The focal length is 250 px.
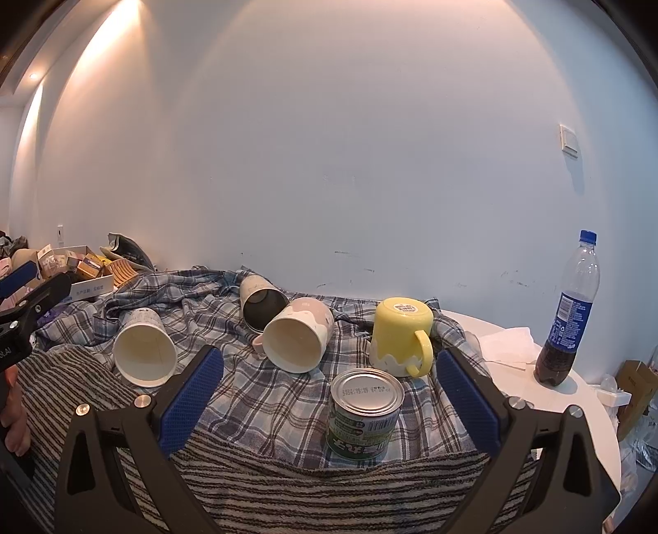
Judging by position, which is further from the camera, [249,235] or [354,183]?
[249,235]

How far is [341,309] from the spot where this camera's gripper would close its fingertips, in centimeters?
40.2

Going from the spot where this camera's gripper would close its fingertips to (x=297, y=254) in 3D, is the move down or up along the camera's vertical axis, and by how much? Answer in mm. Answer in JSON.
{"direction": "up", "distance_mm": 88}

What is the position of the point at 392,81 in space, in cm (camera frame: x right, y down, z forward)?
(16.2, -48.5, 47.9)

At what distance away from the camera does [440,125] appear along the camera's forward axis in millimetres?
497

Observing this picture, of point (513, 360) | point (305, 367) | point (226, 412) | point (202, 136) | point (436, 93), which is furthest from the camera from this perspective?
point (202, 136)

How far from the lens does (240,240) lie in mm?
629

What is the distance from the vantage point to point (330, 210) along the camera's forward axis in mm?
585

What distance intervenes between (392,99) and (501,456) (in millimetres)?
668

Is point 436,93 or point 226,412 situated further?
point 436,93

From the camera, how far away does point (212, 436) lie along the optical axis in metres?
0.190

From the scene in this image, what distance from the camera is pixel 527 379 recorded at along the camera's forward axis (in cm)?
28.5

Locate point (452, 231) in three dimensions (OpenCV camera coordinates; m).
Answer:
(0.306, -0.107, 0.562)

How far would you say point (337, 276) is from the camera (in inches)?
24.53

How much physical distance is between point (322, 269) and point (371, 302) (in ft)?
0.473

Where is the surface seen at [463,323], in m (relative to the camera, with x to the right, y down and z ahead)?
(0.302, 0.107, 0.499)

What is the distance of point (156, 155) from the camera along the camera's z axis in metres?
0.592

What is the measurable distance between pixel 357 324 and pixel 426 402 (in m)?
0.223

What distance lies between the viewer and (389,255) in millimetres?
595

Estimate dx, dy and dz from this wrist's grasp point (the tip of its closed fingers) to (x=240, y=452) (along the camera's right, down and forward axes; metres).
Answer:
(-0.077, 0.119, 0.042)

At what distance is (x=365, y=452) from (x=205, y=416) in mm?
170

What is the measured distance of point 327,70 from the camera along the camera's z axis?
489 millimetres

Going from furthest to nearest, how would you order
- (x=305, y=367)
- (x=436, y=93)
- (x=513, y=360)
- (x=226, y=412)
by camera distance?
(x=436, y=93), (x=513, y=360), (x=305, y=367), (x=226, y=412)

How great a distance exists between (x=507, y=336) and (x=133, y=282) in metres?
0.794

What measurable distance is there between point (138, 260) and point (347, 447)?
0.757 meters

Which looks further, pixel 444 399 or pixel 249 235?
pixel 249 235

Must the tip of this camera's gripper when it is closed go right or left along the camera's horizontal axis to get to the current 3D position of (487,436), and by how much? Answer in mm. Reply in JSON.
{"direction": "right", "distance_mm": 51}
